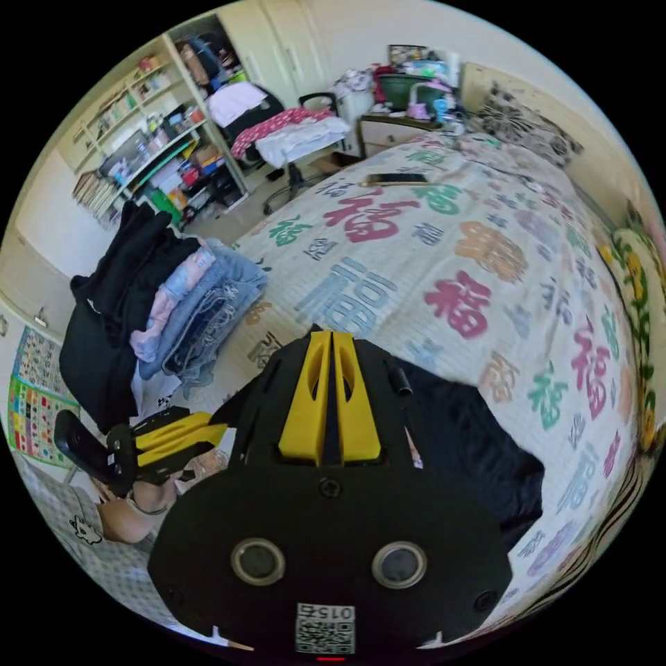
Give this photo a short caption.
Folding laundry in a bedroom with hand-held grippers
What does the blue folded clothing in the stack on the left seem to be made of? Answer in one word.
Denim
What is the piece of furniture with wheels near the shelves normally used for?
Sitting on
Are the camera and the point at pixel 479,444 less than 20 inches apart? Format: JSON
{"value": true}
